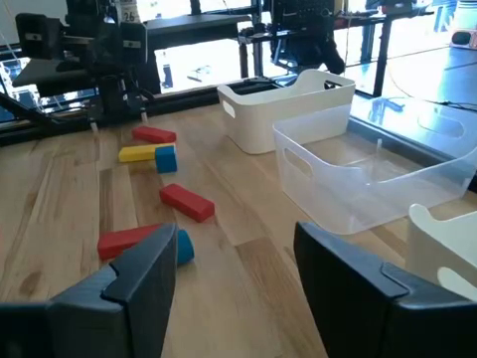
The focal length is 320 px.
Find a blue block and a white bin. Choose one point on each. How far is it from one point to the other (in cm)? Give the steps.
Blue block: pixel (164, 152), depth ≈ 47.4 cm
White bin: pixel (356, 192), depth ≈ 29.2 cm
Difference across the image ≈ 20.5 cm
Depth difference = 47.4 − 29.2 = 18.2 cm
Straight-line distance = √(difference across the image² + depth difference²) = √(20.5² + 18.2²) = 27.4 cm
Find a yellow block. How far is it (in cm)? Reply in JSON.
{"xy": [137, 153], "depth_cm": 51.5}
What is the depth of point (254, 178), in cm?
43.8
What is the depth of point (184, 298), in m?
0.275
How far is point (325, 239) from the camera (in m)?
0.089
